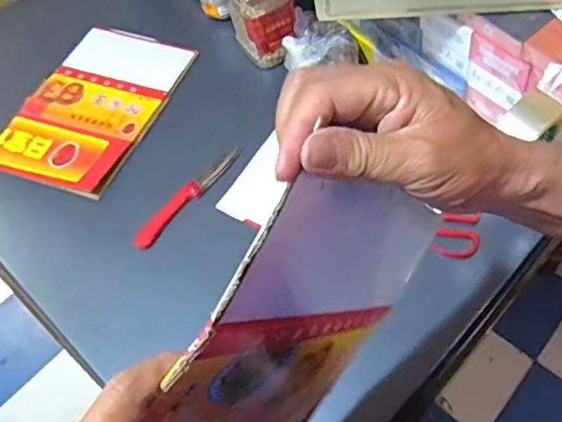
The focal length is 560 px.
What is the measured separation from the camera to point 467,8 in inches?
25.50

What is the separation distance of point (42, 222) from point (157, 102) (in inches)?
9.80

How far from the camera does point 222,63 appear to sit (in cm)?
98.4

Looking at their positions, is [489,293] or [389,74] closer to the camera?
[389,74]

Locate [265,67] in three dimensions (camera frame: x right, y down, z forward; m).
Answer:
(-0.021, -0.241, 0.952)

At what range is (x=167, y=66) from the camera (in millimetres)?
975

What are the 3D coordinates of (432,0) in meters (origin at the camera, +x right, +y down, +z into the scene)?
(0.183, -0.254, 0.646)

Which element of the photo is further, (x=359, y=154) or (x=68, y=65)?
(x=68, y=65)

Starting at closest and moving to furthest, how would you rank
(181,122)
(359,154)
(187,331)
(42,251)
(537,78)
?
(359,154) < (537,78) < (187,331) < (42,251) < (181,122)

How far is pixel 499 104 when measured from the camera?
2.372 feet

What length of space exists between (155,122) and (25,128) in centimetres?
19.0

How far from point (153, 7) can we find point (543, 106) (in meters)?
0.776

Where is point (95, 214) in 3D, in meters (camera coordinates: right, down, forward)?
(-0.256, 0.005, 0.848)

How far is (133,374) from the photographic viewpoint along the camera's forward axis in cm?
25.6

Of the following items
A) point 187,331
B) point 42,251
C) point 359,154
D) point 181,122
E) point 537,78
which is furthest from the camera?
point 181,122

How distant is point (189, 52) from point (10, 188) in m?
0.349

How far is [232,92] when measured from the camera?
3.109 ft

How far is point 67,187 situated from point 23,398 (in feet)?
3.118

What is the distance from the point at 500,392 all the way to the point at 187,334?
93.1cm

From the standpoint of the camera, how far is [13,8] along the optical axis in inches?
45.48

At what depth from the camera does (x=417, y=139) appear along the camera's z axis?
24.3 cm

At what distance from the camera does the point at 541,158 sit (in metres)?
0.270

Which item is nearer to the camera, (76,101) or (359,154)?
(359,154)
